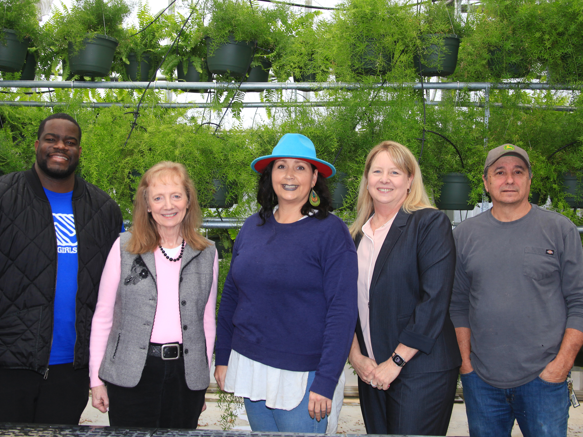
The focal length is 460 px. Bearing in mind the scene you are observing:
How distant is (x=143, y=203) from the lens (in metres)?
1.68

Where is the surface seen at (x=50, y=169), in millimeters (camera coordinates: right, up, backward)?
(-913, 187, -1691)

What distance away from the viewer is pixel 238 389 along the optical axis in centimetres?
153

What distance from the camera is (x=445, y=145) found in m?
2.56

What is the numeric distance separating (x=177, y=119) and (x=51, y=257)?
4.08 ft

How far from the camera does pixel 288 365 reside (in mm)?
1467

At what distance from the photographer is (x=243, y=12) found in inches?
100

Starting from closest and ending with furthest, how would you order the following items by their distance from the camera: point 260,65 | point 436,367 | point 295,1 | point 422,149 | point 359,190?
point 436,367
point 359,190
point 422,149
point 260,65
point 295,1

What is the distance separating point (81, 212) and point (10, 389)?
2.19 ft

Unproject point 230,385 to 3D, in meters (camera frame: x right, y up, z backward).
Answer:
(-0.21, -0.58, -1.58)

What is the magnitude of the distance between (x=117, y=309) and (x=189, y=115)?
1.44 metres

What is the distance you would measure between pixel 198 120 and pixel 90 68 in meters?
0.72

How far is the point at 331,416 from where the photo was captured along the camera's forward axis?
4.95ft

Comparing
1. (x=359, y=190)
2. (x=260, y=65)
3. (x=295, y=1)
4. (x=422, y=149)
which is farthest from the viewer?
(x=295, y=1)

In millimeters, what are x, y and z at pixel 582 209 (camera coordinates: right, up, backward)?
(1796, 54, -2891)

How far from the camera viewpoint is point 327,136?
2.42 m

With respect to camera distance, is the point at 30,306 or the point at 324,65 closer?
the point at 30,306

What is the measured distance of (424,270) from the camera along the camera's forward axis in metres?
1.54

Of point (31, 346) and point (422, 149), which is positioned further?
point (422, 149)

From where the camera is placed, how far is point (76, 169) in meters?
2.53

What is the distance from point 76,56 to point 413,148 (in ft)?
6.67

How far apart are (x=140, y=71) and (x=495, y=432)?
2.76m

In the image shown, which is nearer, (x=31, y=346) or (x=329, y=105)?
(x=31, y=346)
